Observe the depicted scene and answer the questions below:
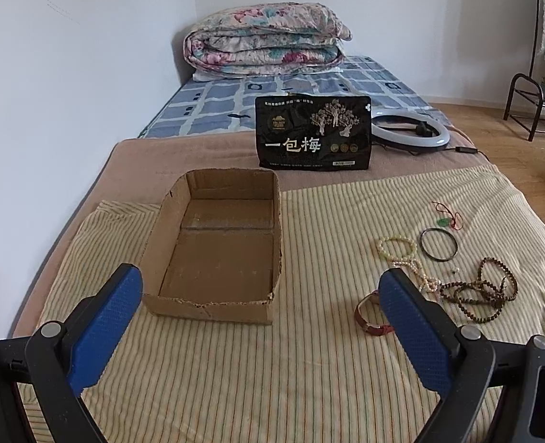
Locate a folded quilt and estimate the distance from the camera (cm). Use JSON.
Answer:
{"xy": [264, 41], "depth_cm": 109.9}

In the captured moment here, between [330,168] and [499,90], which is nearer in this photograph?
[330,168]

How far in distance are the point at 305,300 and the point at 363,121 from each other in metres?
0.369

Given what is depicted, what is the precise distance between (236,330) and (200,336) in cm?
4.5

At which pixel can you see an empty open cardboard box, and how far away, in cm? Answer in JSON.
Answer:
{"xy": [218, 252], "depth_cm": 43.6}

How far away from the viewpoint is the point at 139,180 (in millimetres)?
595

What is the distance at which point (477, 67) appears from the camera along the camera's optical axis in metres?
1.518

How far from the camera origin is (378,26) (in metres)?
1.414

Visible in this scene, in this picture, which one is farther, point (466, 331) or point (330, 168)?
point (330, 168)

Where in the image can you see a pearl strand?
[422, 274]

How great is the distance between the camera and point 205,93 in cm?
107.5

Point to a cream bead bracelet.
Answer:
(396, 249)

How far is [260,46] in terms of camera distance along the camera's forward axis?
3.646ft

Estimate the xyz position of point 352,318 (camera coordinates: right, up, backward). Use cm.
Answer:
(10.1, -12.5, -35.3)

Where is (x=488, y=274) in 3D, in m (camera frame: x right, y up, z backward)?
(0.338, -0.095, -0.368)

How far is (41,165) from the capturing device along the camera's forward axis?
1.387ft

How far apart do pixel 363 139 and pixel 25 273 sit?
2.260 ft

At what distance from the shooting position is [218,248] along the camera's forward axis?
443 mm

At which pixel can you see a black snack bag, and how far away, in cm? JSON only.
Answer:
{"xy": [313, 132], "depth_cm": 56.6}

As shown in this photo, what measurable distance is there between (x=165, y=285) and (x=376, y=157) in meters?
0.510

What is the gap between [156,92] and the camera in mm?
953

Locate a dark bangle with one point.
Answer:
(439,245)

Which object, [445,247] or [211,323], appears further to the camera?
[445,247]
